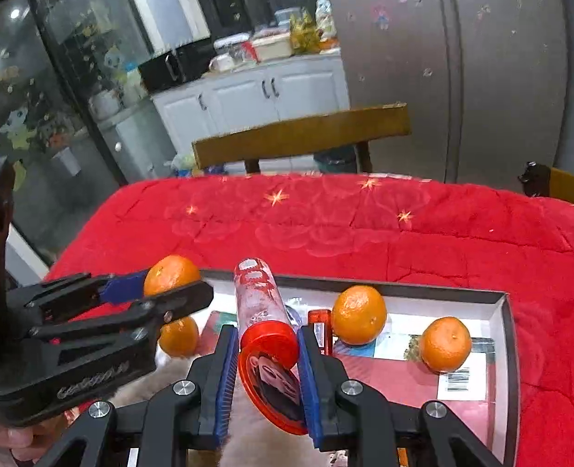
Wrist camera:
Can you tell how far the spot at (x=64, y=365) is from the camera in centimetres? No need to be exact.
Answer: 7cm.
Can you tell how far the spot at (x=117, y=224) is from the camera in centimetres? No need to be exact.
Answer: 45cm.
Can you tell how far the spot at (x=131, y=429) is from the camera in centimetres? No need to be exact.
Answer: 5cm.
